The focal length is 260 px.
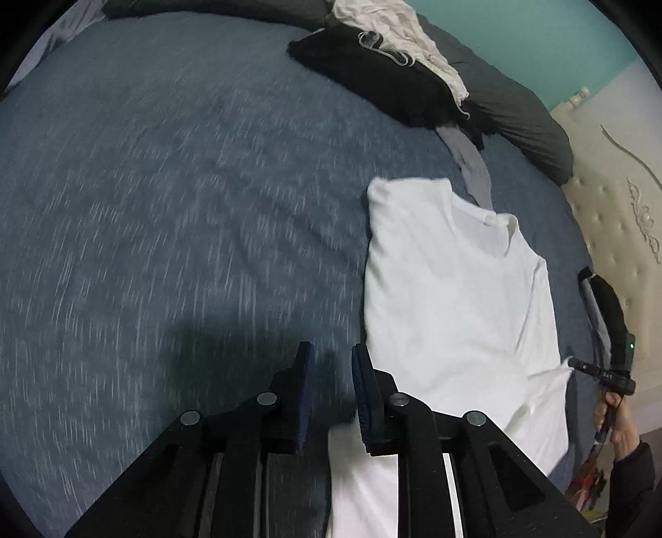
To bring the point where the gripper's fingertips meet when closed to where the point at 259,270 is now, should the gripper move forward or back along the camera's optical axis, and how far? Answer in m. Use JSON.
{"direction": "forward", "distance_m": 0.025}

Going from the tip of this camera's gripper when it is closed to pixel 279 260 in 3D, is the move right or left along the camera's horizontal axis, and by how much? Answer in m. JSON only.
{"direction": "left", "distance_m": 0.033}

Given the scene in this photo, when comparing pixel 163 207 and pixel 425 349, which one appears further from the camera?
pixel 425 349

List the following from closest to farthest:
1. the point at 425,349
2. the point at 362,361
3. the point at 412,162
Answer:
the point at 362,361, the point at 425,349, the point at 412,162

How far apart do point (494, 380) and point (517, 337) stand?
7.8cm

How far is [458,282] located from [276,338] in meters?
0.177

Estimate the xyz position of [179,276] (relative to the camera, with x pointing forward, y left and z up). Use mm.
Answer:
(133, 90, 3)

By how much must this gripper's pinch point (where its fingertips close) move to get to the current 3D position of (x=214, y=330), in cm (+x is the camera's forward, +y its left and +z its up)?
(0.2, 6.5, 0.7)

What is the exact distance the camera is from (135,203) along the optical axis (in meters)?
0.132

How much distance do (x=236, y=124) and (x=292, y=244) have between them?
5.33 inches

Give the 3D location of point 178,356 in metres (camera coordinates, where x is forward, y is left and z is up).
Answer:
(0.118, 0.084, -0.041)

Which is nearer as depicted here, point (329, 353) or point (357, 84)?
point (329, 353)

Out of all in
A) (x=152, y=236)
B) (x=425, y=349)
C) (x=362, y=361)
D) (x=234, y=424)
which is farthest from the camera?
(x=425, y=349)

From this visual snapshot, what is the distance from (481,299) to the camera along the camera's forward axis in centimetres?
23.2

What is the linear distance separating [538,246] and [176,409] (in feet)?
2.016

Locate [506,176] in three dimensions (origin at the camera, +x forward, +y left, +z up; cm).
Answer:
(45.0, -40.4, 24.3)

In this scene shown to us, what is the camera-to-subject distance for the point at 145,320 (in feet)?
0.379

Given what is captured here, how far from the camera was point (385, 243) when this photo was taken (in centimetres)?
19.8

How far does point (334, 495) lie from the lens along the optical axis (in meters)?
0.120

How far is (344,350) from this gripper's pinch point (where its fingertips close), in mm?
33

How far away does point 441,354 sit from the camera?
0.188 metres

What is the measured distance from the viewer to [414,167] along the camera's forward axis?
0.275m

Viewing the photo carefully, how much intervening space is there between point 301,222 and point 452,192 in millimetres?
207

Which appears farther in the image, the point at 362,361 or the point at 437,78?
the point at 437,78

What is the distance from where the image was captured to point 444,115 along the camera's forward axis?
345 mm

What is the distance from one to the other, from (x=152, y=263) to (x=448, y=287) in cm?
23.3

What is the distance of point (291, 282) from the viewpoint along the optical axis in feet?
0.532
